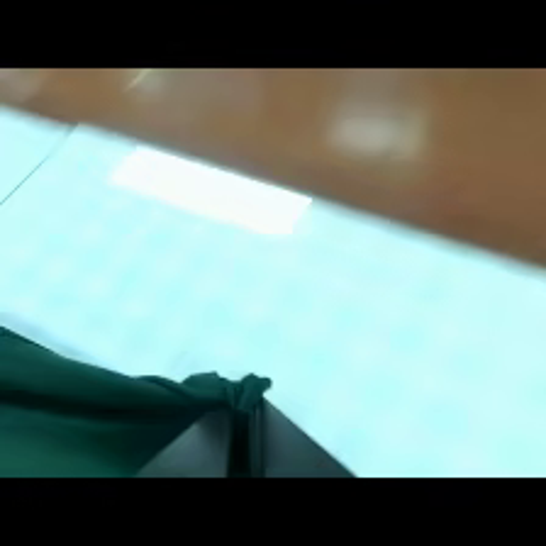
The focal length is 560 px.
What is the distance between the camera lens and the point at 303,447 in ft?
0.512
